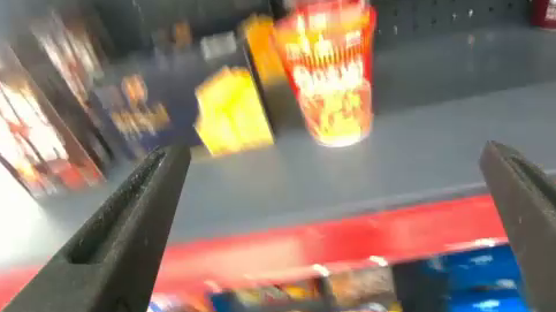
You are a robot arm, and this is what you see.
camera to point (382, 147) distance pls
It's 32.9 cm away.
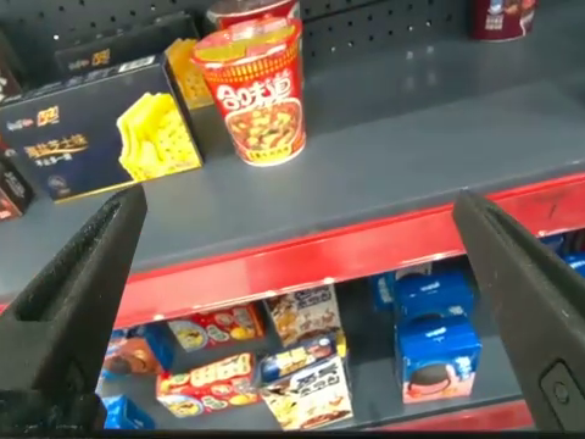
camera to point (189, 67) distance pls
It's 42.3 cm away.
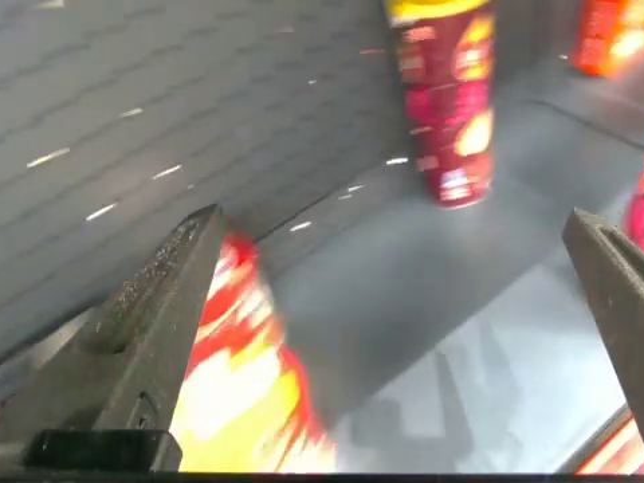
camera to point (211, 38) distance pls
It's 28.5 cm away.
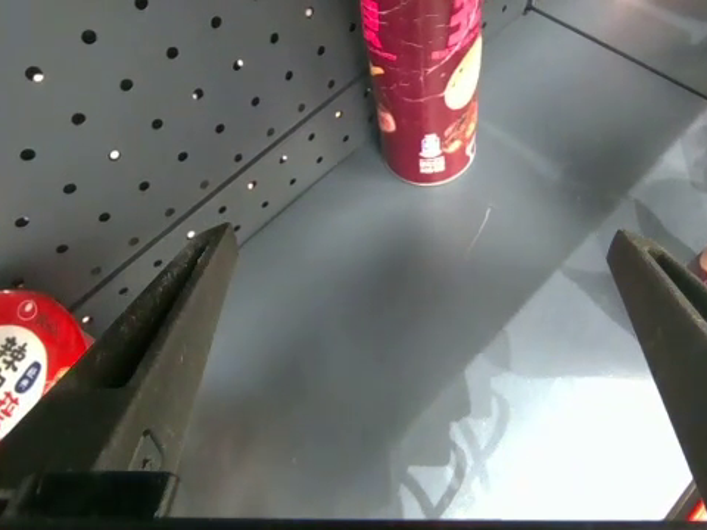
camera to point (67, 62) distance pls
It's 17.7 cm away.
